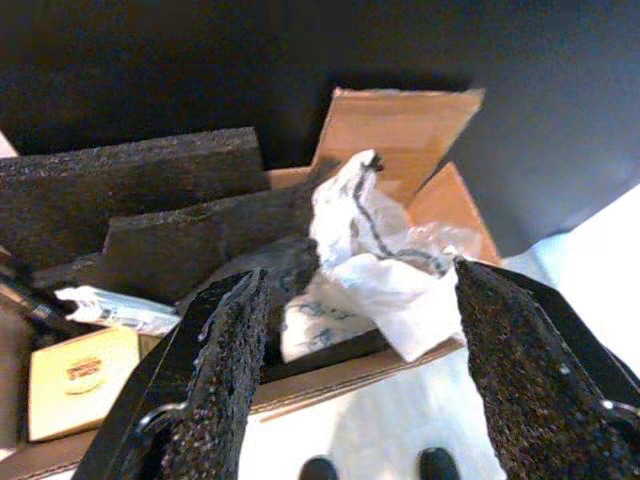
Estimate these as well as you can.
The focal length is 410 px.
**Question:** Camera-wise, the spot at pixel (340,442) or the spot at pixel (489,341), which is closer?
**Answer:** The spot at pixel (489,341).

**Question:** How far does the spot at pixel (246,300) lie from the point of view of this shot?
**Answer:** 9.0 cm.

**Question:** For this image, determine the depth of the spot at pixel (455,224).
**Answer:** 43.8 cm.

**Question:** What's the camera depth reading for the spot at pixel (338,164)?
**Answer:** 38.6 cm.

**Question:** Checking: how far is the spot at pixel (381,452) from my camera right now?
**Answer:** 67.5 cm.

